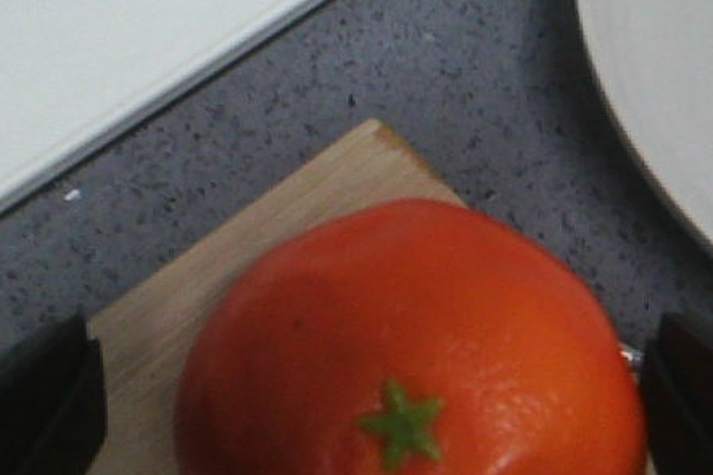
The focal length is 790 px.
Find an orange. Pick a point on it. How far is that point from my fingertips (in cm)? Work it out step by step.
Where the fingertips would meet: at (368, 413), depth: about 11.6 cm
Orange: at (411, 429), depth: about 9.8 cm
Forward = object depth - fingertip depth = 9.8 - 11.6 = -1.8 cm
Right of the fingertips: about 0.5 cm
Down from the fingertips: about -0.3 cm
Straight-line distance = sqrt(forward^2 + right^2 + down^2) = sqrt((-1.8)^2 + 0.5^2 + (-0.3)^2) = 1.9 cm
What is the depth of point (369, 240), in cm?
11.7
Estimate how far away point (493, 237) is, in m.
0.118
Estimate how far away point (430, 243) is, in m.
0.114
